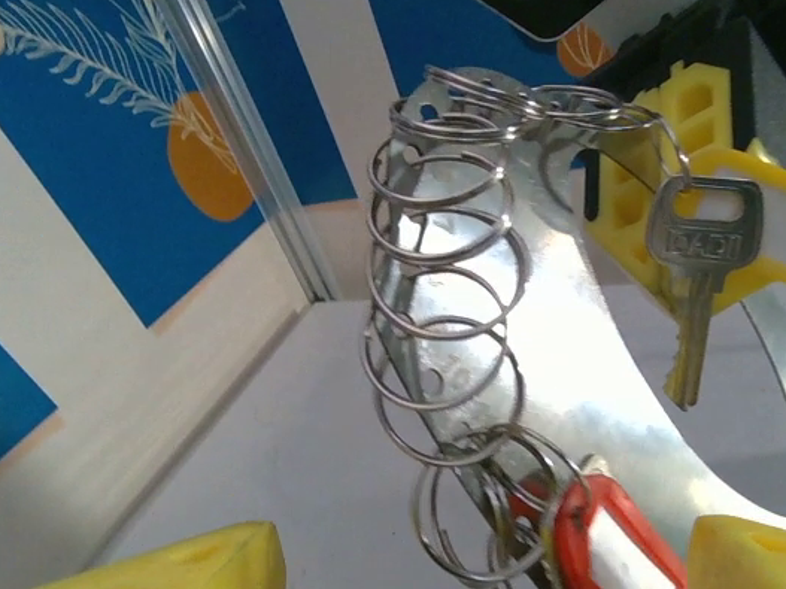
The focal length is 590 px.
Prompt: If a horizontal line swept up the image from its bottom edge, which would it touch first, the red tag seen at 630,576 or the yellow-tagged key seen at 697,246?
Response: The red tag

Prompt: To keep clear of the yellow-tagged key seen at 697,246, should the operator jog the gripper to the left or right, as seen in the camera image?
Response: Left

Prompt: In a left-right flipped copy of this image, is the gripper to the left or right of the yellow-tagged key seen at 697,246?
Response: Right

